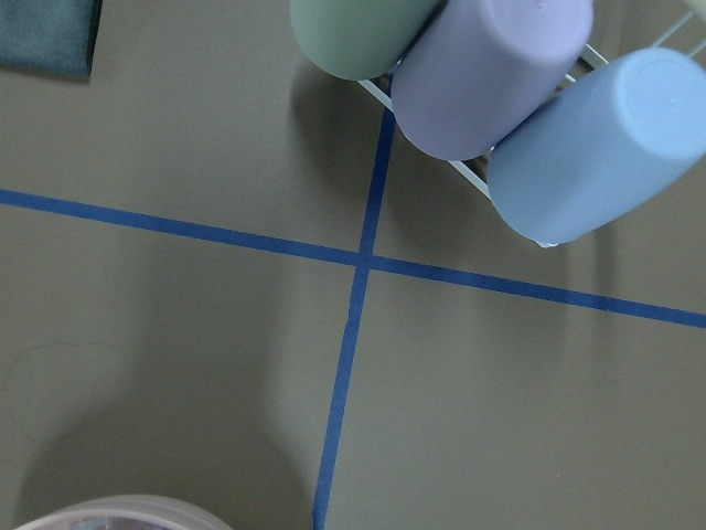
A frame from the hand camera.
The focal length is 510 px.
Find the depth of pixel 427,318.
36 cm.
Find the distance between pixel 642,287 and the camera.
Looks like 37 cm.
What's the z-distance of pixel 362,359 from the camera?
I'd say 36 cm.
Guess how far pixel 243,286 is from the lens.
It's 36 cm away.
